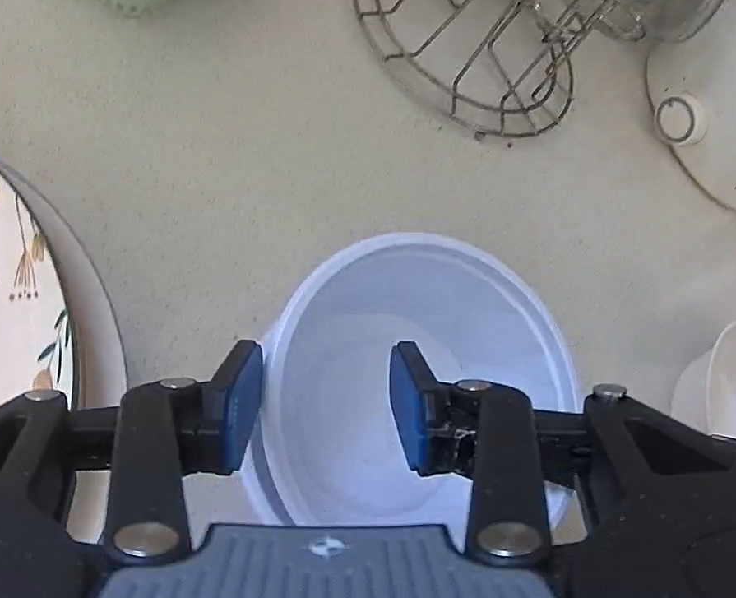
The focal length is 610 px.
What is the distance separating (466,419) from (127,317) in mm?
175

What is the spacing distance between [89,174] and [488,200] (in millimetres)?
211

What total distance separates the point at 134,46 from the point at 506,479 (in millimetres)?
284

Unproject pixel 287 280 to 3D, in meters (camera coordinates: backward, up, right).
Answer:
(-0.277, 0.008, -0.036)

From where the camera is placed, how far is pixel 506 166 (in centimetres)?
35.4

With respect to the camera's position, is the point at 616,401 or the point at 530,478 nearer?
the point at 530,478

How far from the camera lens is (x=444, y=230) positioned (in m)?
0.32

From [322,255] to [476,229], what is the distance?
3.61 inches

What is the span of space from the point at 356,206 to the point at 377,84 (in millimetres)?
81

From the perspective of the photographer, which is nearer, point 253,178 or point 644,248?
point 253,178

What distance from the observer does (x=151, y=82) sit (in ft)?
0.91

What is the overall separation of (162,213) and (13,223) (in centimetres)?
8.1

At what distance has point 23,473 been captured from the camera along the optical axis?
7.0 cm

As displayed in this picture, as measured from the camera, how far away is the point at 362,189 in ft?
1.01

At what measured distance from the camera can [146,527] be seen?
65 millimetres

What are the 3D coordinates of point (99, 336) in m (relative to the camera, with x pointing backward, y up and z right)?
(-0.201, -0.015, -0.093)

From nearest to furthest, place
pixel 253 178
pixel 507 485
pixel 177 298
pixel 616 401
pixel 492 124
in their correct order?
pixel 507 485, pixel 616 401, pixel 177 298, pixel 253 178, pixel 492 124

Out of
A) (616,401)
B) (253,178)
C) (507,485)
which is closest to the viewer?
(507,485)

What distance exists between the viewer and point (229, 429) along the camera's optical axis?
0.10m

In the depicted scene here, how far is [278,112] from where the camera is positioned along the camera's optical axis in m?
0.30

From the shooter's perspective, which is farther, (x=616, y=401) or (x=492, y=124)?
(x=492, y=124)

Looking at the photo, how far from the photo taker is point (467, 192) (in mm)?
335

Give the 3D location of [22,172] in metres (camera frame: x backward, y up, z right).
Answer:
(-0.238, 0.052, -0.152)
